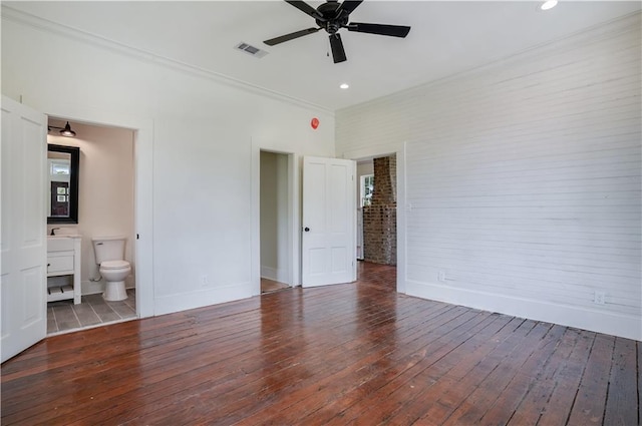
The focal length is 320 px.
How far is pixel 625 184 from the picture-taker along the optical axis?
308 cm

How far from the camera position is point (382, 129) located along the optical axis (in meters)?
5.07

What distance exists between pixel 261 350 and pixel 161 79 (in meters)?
3.23

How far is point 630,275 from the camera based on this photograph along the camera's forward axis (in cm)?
306

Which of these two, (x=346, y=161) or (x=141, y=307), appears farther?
(x=346, y=161)

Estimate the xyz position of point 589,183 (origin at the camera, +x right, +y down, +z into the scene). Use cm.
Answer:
(273, -30, 327)

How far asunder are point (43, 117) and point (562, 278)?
5.43 metres

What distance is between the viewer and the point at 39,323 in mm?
2969

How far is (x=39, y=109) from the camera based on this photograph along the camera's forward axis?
9.95ft

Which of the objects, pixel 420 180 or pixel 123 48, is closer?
pixel 123 48

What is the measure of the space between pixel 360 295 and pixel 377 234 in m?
3.39

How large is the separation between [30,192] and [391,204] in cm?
650

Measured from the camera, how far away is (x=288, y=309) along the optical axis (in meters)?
4.00

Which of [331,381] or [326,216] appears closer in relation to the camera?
[331,381]

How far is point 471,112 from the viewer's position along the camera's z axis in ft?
13.5

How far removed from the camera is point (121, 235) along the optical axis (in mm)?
4918

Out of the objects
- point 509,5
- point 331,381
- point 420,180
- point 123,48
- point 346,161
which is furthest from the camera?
point 346,161

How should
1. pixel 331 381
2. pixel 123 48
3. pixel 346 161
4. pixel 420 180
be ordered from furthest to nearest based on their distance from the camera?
pixel 346 161 > pixel 420 180 > pixel 123 48 > pixel 331 381

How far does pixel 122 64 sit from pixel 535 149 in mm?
4651

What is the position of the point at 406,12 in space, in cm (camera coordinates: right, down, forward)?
(78, -182, 292)

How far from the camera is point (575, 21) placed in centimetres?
310

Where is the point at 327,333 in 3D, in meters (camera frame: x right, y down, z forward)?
(0.06, 1.20, 3.21)

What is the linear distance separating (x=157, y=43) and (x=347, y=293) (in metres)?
3.94
